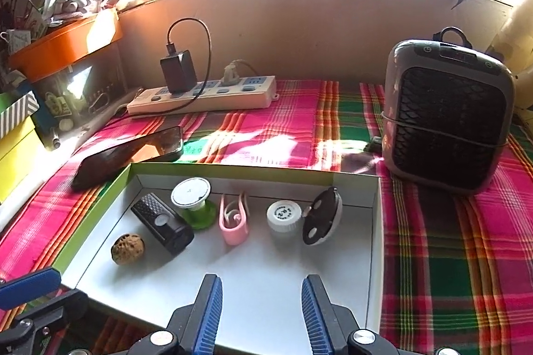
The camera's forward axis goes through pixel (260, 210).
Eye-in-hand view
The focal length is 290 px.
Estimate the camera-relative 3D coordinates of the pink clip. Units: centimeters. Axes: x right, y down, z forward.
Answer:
-2.1, 0.3, 23.3
